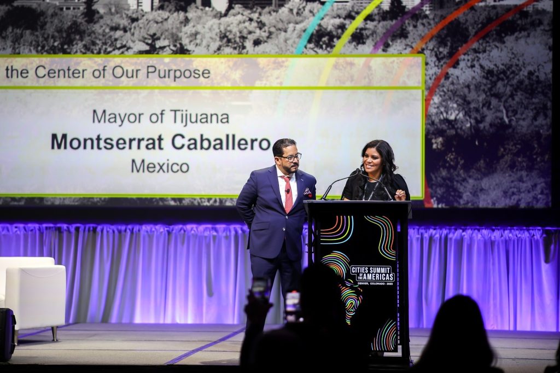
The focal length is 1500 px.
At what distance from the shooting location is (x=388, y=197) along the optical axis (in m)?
9.23

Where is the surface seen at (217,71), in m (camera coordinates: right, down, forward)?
(-0.56, -1.03, 13.50)

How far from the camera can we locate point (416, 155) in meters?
13.3

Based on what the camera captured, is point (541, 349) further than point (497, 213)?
No

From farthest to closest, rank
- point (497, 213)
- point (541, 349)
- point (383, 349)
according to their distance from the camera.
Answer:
point (497, 213) > point (541, 349) > point (383, 349)

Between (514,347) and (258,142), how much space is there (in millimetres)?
3570

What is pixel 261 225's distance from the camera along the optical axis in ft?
32.4

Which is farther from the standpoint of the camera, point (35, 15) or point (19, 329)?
point (35, 15)

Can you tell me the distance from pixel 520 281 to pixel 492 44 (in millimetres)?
2135

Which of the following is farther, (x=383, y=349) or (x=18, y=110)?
(x=18, y=110)

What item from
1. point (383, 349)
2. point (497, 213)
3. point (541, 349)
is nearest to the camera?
point (383, 349)

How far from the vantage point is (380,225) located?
8.32m

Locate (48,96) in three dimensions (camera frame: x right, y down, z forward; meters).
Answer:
(-2.11, -0.82, 13.66)

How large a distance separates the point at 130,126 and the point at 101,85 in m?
0.46

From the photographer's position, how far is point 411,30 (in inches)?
523

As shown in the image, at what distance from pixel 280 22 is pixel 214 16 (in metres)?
0.61

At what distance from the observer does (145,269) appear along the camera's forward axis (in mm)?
14008

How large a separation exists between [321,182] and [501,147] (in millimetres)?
1615

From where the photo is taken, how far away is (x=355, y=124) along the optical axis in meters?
13.4

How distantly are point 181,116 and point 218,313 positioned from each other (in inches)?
73.4

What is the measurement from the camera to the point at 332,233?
27.3ft

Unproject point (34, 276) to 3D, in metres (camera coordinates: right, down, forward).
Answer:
(-1.80, 0.66, 10.98)

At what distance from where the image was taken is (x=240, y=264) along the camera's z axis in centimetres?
1386
